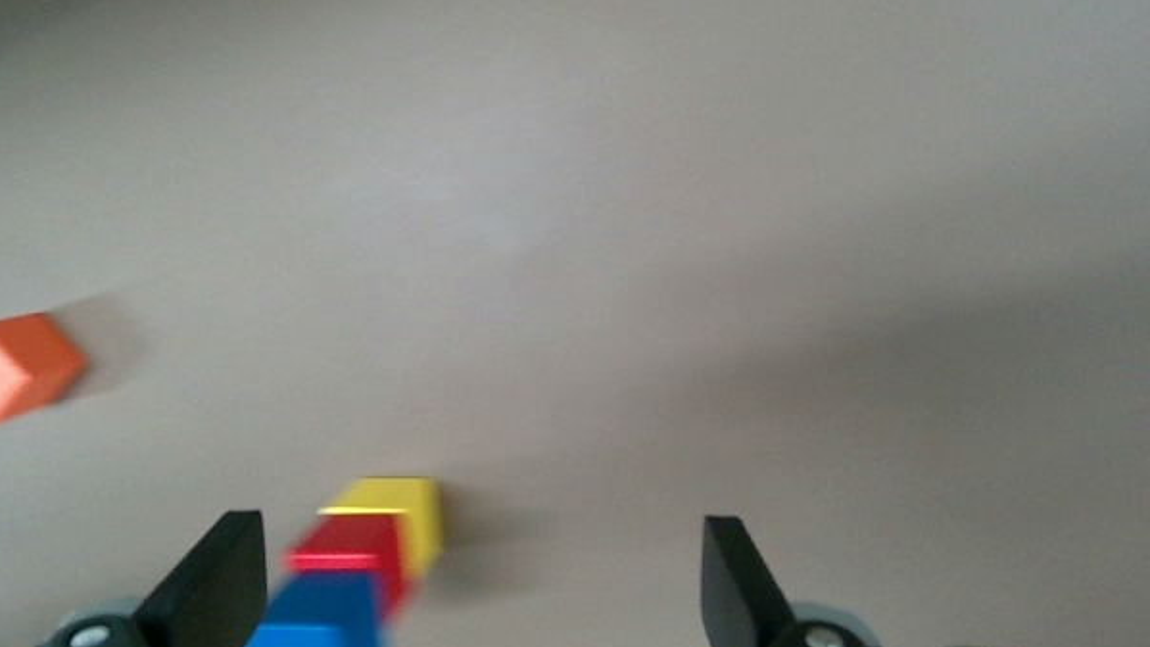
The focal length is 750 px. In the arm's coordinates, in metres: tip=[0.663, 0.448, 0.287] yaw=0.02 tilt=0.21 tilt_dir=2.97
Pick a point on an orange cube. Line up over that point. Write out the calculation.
Orange cube: at (8, 367)
Spot straight below the gripper: (618, 327)
Gap right in the image ≈ -0.383 m
Gap up in the image ≈ -0.025 m
Image right, in the arm's axes = (cos(yaw), sin(yaw)) = (cos(0.02), sin(0.02)) = (1.000, 0.020)
Image up, in the arm's axes = (-sin(yaw), cos(yaw)) = (-0.020, 1.000)
Move = gap right × image right + gap up × image up = -0.383 × (1.000, 0.020) + (-0.025) × (-0.020, 1.000) = (-0.383, -0.033) m
New position = tip + move = (0.663, 0.448) + (-0.383, -0.033) = (0.280, 0.415) m
Distance to move = √((-0.383)² + (-0.033)²) = 0.384 m
Lined up before the move (within 0.02 m)? 0.384 ≥ 0.02, so no
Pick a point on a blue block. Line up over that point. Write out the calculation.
Blue block: at (315, 646)
Spot straight below the gripper: (618, 327)
Gap right in the image ≈ -0.126 m
Gap up in the image ≈ -0.128 m
Image right, in the arm's axes = (cos(yaw), sin(yaw)) = (cos(0.02), sin(0.02)) = (1.000, 0.020)
Image up, in the arm's axes = (-sin(yaw), cos(yaw)) = (-0.020, 1.000)
Move = gap right × image right + gap up × image up = -0.126 × (1.000, 0.020) + (-0.128) × (-0.020, 1.000) = (-0.123, -0.131) m
New position = tip + move = (0.663, 0.448) + (-0.123, -0.131) = (0.540, 0.317) m
Distance to move = √((-0.123)² + (-0.131)²) = 0.180 m
Lined up before the move (within 0.02 m)? 0.180 ≥ 0.02, so no
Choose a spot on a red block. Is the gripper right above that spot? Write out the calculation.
Red block: at (346, 540)
Spot straight below the gripper: (618, 327)
Gap right in the image ≈ -0.141 m
Gap up in the image ≈ -0.107 m
Image right, in the arm's axes = (cos(yaw), sin(yaw)) = (cos(0.02), sin(0.02)) = (1.000, 0.020)
Image up, in the arm's axes = (-sin(yaw), cos(yaw)) = (-0.020, 1.000)
Move = gap right × image right + gap up × image up = -0.141 × (1.000, 0.020) + (-0.107) × (-0.020, 1.000) = (-0.139, -0.110) m
New position = tip + move = (0.663, 0.448) + (-0.139, -0.110) = (0.524, 0.338) m
Distance to move = √((-0.139)² + (-0.110)²) = 0.177 m
Lined up (within 0.02 m)? 0.177 ≥ 0.02, so no
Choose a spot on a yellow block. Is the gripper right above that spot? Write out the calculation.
Yellow block: at (409, 500)
Spot straight below the gripper: (618, 327)
Gap right in the image ≈ -0.122 m
Gap up in the image ≈ -0.103 m
Image right, in the arm's axes = (cos(yaw), sin(yaw)) = (cos(0.02), sin(0.02)) = (1.000, 0.020)
Image up, in the arm's axes = (-sin(yaw), cos(yaw)) = (-0.020, 1.000)
Move = gap right × image right + gap up × image up = -0.122 × (1.000, 0.020) + (-0.103) × (-0.020, 1.000) = (-0.120, -0.105) m
New position = tip + move = (0.663, 0.448) + (-0.120, -0.105) = (0.543, 0.343) m
Distance to move = √((-0.120)² + (-0.105)²) = 0.159 m
Lined up (within 0.02 m)? 0.159 ≥ 0.02, so no
